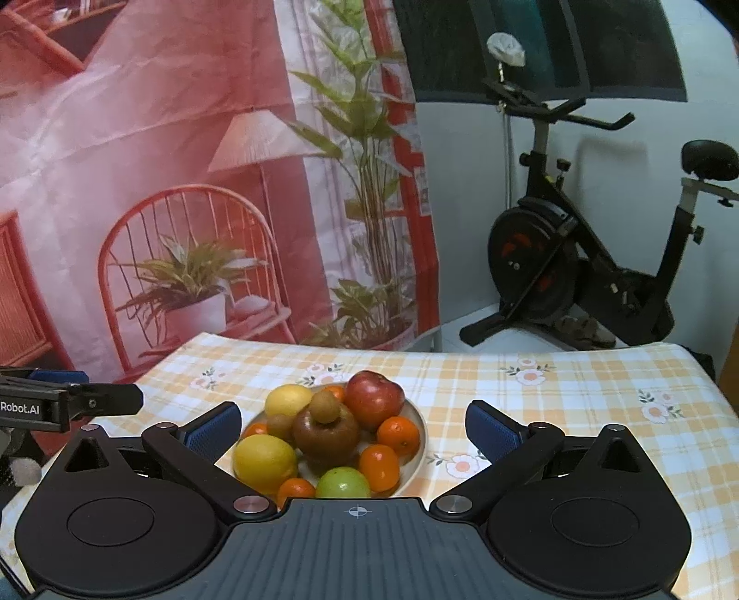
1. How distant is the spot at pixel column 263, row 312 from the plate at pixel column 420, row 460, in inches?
23.7 in
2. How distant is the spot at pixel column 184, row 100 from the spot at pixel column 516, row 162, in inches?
55.1 in
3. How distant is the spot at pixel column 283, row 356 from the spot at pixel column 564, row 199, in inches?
41.1 in
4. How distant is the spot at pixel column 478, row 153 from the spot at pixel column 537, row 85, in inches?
19.9 in
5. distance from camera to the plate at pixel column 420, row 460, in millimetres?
280 mm
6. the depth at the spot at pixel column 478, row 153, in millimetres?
1323 mm
